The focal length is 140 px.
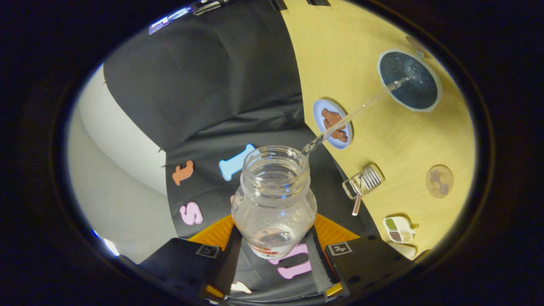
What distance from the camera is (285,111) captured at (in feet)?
3.26

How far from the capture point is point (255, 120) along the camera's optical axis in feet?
3.53

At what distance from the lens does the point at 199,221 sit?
0.82 meters

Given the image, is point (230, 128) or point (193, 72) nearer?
point (193, 72)

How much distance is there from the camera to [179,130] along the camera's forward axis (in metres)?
1.17

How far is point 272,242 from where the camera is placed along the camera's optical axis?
0.299 ft

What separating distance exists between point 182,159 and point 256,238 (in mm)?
1498

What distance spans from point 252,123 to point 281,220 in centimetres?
106.6

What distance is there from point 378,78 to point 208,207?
1.12 m

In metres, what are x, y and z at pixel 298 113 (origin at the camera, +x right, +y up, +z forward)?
(0.157, 0.372, 0.944)

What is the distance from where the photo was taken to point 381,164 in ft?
0.99

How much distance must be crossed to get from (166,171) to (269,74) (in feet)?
5.14

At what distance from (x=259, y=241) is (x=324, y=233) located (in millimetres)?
53

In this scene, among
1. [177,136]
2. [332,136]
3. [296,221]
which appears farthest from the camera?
[177,136]

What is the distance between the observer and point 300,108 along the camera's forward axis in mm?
949

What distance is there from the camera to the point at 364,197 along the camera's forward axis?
477 millimetres

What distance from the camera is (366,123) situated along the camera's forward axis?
0.29 meters

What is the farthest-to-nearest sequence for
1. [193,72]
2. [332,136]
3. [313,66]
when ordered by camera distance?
[193,72] → [332,136] → [313,66]

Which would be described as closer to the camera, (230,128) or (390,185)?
(390,185)

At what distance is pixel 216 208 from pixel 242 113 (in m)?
0.90

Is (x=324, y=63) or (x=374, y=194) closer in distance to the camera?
(x=324, y=63)

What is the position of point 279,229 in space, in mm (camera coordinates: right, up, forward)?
(2, -61, 92)

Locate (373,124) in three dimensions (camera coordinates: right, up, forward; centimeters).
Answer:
(23.5, 9.5, 26.8)
